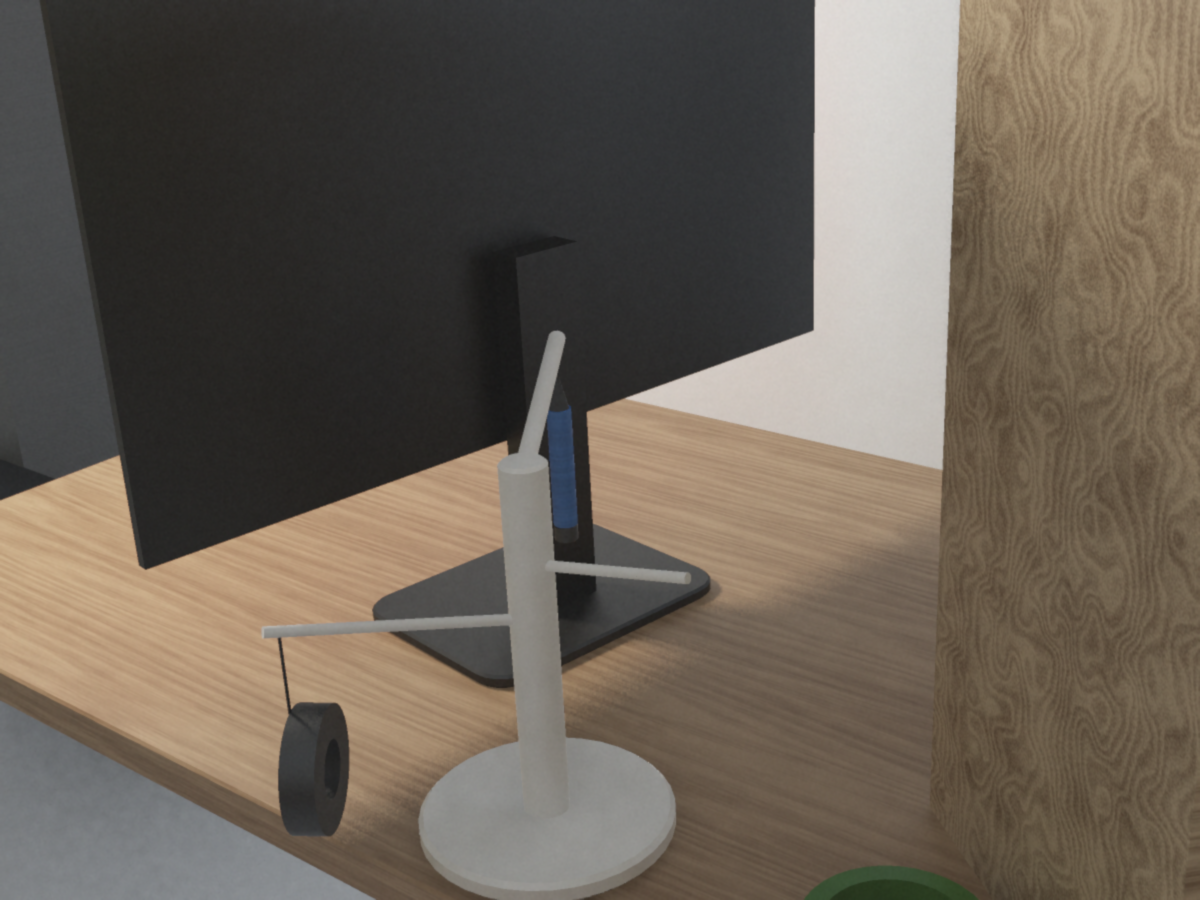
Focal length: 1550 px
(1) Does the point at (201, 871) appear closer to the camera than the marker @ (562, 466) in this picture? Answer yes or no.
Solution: No
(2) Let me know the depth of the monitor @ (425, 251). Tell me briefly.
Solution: 1.017 m.
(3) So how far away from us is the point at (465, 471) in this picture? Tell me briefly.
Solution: Somewhere near 1.428 m.
